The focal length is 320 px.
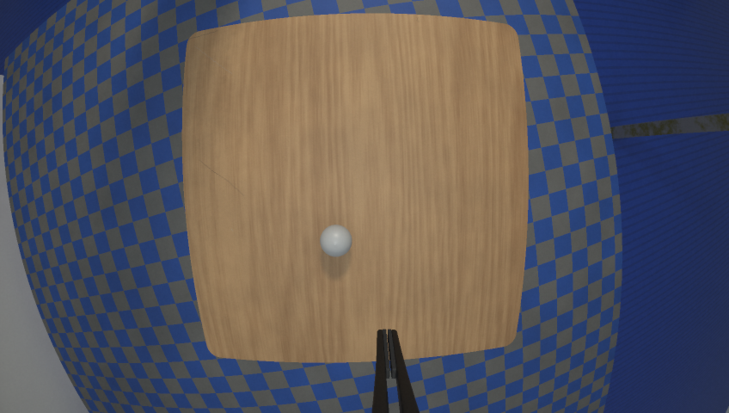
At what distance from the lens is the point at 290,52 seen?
24.2 cm

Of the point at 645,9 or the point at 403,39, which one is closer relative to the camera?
the point at 403,39

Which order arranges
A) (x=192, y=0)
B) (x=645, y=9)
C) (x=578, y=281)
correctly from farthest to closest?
(x=645, y=9) > (x=578, y=281) > (x=192, y=0)

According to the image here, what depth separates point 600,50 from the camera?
1.146 meters

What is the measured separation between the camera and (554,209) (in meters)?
0.264

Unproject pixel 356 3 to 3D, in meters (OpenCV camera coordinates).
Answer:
(-0.007, -0.175, 0.239)

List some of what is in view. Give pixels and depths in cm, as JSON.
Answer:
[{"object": "ball", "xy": [335, 240], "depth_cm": 23.5}]

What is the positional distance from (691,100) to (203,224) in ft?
8.227

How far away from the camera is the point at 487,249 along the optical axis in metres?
0.265

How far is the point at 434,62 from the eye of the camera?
0.246m

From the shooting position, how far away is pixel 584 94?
9.96 inches

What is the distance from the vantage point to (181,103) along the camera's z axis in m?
0.243

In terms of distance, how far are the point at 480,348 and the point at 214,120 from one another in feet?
1.056

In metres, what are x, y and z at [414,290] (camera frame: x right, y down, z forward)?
(0.043, 0.072, 0.267)

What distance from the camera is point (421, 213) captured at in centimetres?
26.0

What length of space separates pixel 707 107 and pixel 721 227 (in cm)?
89.7

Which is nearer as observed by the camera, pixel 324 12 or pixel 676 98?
pixel 324 12

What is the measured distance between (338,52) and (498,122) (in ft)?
0.486
